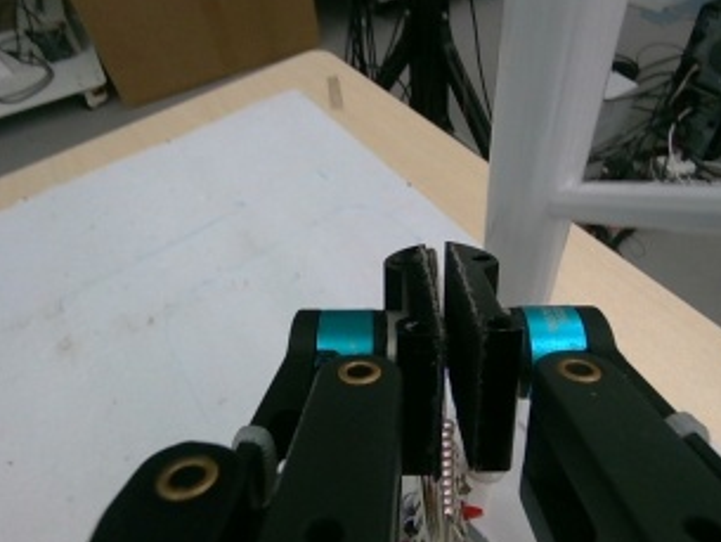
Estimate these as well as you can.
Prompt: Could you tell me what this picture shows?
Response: It shows a black two-fingered gripper reaching over a light wooden table covered by a white sheet, with a pale frame to the right and cables and equipment in the background.

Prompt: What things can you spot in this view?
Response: I can see a black gripper with bright blue parts, a wooden table with a white sheet on it, a pale upright frame, a brown panel and some tangled cables.

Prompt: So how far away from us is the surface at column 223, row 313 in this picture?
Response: 0.339m

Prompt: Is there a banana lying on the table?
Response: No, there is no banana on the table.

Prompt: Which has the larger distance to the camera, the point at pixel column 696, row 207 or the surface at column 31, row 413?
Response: the surface at column 31, row 413

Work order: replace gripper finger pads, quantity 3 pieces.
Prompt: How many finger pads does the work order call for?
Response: The work order calls for 3 pieces.

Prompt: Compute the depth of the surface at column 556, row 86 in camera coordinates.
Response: 0.086m

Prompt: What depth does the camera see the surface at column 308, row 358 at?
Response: 0.085m

